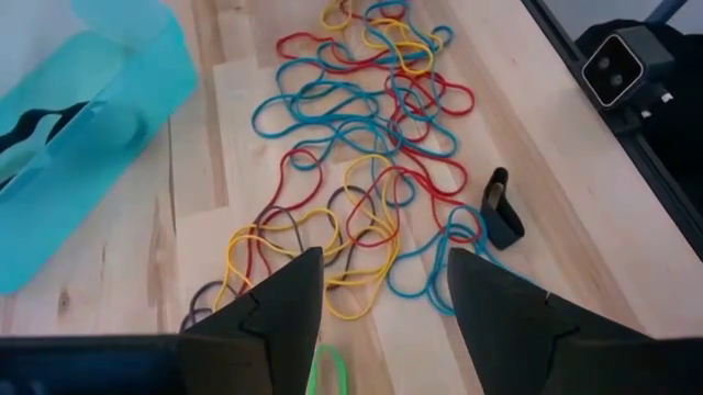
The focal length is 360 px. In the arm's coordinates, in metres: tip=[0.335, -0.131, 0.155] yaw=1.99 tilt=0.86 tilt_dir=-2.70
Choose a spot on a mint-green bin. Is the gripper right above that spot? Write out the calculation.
Mint-green bin: at (96, 146)
Spot straight below the gripper: (375, 336)
Gap right in the picture ≈ -0.207 m
Gap up in the picture ≈ 0.127 m
Picture right, in the arm's axes = (cos(yaw), sin(yaw)) = (cos(1.99), sin(1.99)) = (-0.407, 0.913)
Picture up, in the arm's axes = (-sin(yaw), cos(yaw)) = (-0.913, -0.407)
Move = gap right · picture right + gap up · picture up = -0.207 · (-0.407, 0.913) + 0.127 · (-0.913, -0.407) = (-0.032, -0.241) m
New position = tip + move = (0.335, -0.131) + (-0.032, -0.241) = (0.303, -0.372) m
Distance to move = √((-0.032)² + (-0.241)²) = 0.243 m
Lined up (within 0.02 m)? 0.243 ≥ 0.02, so no
